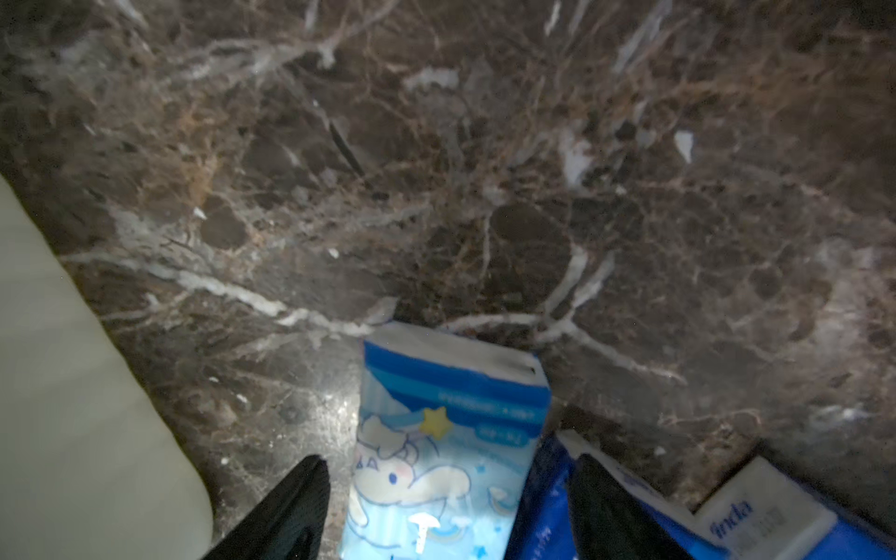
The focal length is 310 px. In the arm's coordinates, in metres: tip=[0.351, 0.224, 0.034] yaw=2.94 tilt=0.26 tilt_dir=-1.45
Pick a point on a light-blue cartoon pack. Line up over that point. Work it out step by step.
Light-blue cartoon pack: at (445, 435)
Going straight down, the gripper lands at: (445, 467)
Error right in the image ≈ 0.001 m
Error up in the image ≈ 0.014 m
Image right, in the arm's axes = (cos(yaw), sin(yaw)) = (cos(2.94), sin(2.94)) = (-0.980, 0.200)
Image up, in the arm's axes = (-sin(yaw), cos(yaw)) = (-0.200, -0.980)
Move = error right * image right + error up * image up = 0.001 * (-0.980, 0.200) + 0.014 * (-0.200, -0.980) = (-0.004, -0.014) m
Goal = tip + move = (0.351, 0.224) + (-0.004, -0.014) = (0.347, 0.210) m
Distance to move = sqrt((-0.004)^2 + (-0.014)^2) = 0.015 m
Lined up before moving (within 0.02 m)? 0.015 < 0.02, so yes
